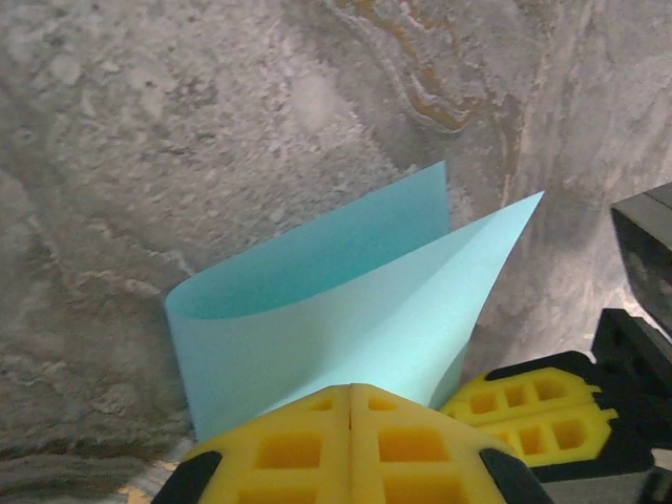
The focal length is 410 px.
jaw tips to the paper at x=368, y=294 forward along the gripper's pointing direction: 1.3 in.
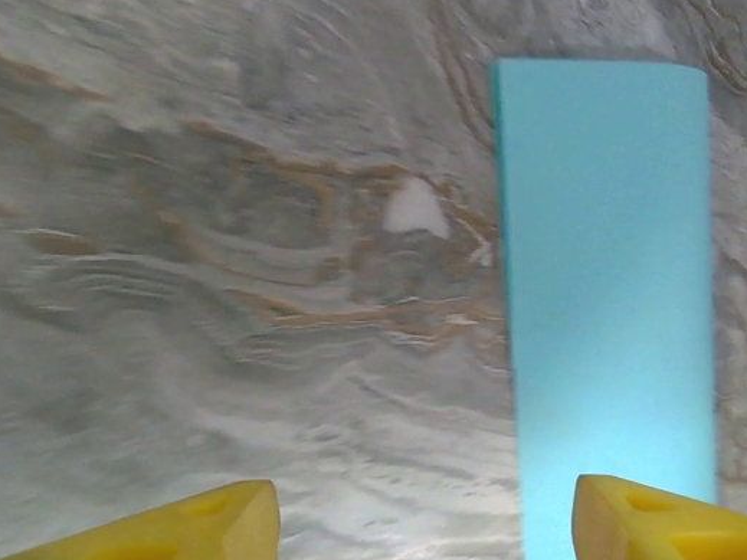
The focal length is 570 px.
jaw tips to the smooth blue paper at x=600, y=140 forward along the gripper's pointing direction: 5.6 in.
